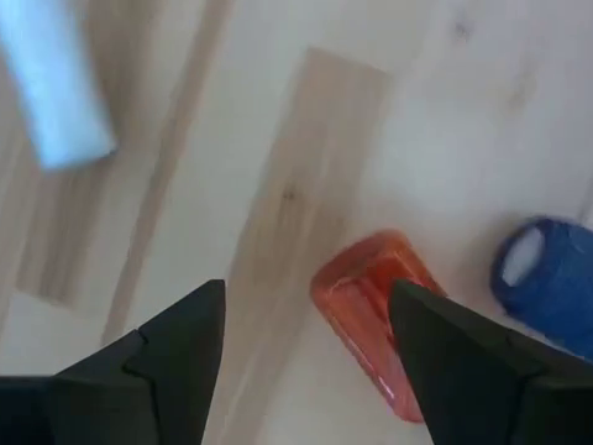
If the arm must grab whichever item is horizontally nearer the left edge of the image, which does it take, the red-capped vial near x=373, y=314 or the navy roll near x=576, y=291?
the red-capped vial
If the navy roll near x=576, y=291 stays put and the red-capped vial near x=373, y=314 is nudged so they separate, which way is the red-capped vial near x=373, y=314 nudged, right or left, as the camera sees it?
left
